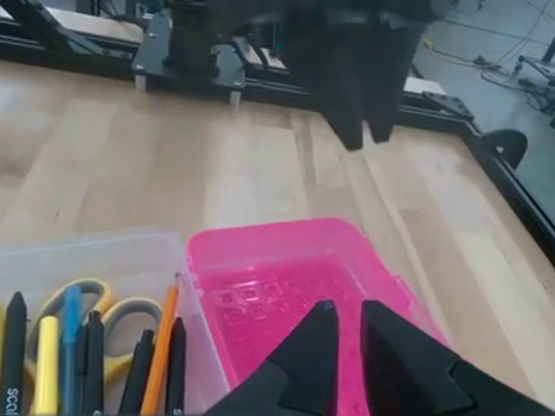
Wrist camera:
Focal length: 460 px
claw alignment to the orange pencil seen at [163, 341]	left 9.4 centimetres, down 8.4 centimetres
the black pen seen at [17, 310] left-right offset from the gripper axis	left 17.5 centimetres
viewer distance to the black pen seen at [17, 310]	25.5 centimetres
the orange pencil seen at [163, 341] forward offset from the gripper tips along the gripper's pointing direction	13.0 centimetres
